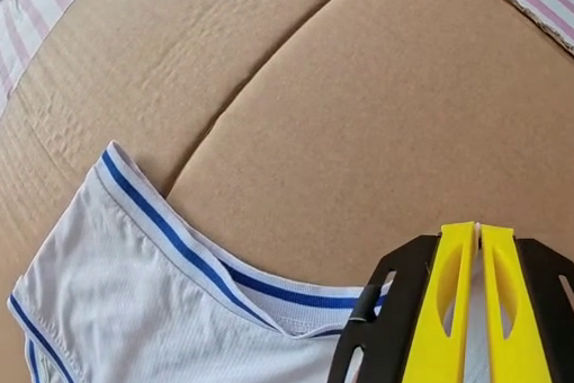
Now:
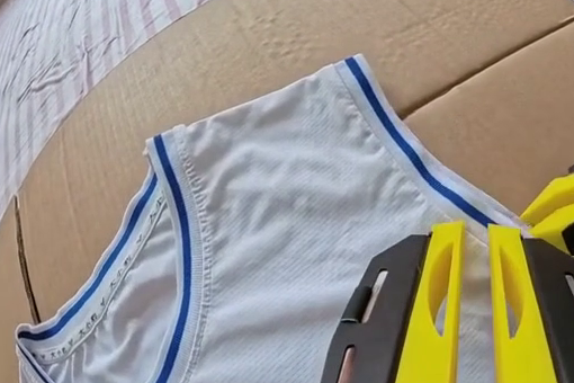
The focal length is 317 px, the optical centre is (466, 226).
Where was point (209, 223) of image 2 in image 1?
[73, 354]
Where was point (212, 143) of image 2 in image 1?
[43, 281]
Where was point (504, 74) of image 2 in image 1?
[278, 74]
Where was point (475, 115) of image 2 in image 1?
[245, 150]
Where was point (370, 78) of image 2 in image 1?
[126, 156]
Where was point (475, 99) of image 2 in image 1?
[243, 127]
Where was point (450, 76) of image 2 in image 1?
[213, 103]
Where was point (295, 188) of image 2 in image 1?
[109, 306]
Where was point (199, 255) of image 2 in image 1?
[81, 382]
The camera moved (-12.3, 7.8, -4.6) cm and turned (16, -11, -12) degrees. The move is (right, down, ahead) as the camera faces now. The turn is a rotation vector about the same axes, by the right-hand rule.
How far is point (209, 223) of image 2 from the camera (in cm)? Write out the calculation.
Same point in image 1: (73, 354)
Lens distortion: too large to triangulate
Depth ≈ 19.9 cm
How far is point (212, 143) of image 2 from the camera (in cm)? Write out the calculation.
Same point in image 1: (43, 281)
Lens distortion: too large to triangulate
Depth ≈ 20.7 cm
